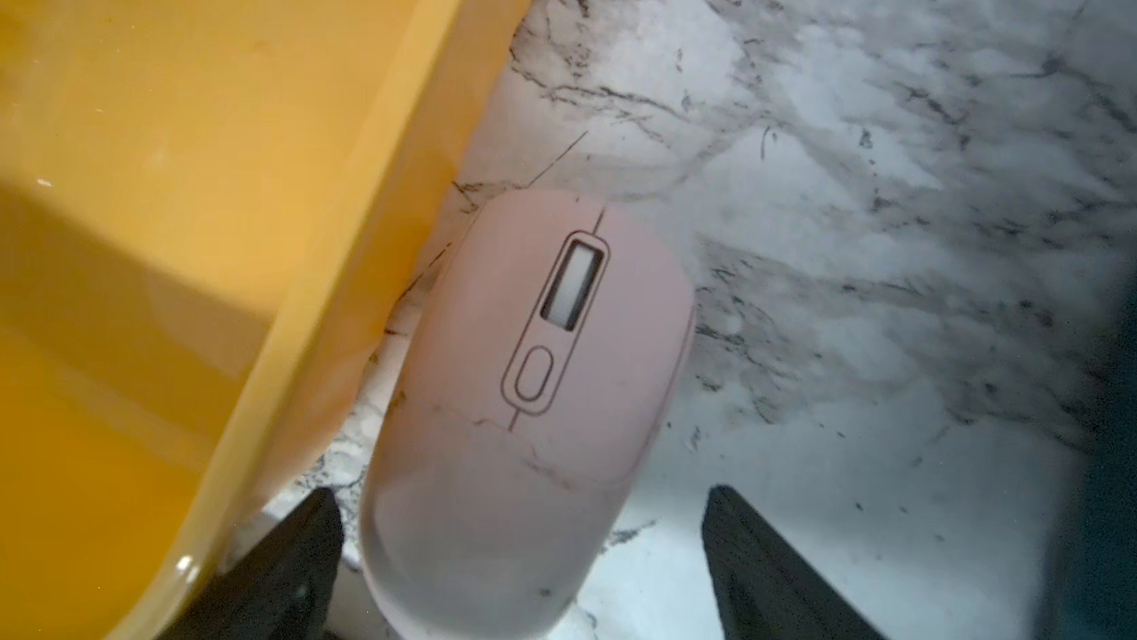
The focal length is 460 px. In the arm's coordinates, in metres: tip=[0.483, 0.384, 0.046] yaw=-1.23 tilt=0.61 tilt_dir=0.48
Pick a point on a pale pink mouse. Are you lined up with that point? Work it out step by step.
Pale pink mouse: at (526, 415)
Spot straight below the gripper: (531, 523)
Error right in the image ≈ 0.000 m
Error up in the image ≈ 0.022 m
Image right, in the arm's axes = (cos(yaw), sin(yaw)) = (cos(-1.23), sin(-1.23)) = (0.334, -0.942)
Image up, in the arm's axes = (-sin(yaw), cos(yaw)) = (0.942, 0.334)
Move = error right × image right + error up × image up = 0.000 × (0.334, -0.942) + 0.022 × (0.942, 0.334) = (0.021, 0.007) m
Goal = tip + move = (0.483, 0.384) + (0.021, 0.007) = (0.504, 0.391) m
Distance to move = √(0.021² + 0.007²) = 0.022 m
Lined up (within 0.02 m)? 0.022 ≥ 0.02, so no
